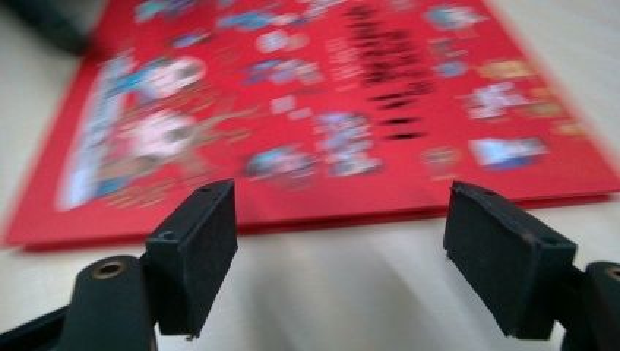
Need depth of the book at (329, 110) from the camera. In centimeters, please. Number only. 14.9
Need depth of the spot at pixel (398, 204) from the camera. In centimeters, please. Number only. 12.3
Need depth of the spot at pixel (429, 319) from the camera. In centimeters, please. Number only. 11.1
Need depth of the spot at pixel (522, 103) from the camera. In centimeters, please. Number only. 15.7
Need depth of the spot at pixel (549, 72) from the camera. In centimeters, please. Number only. 18.8
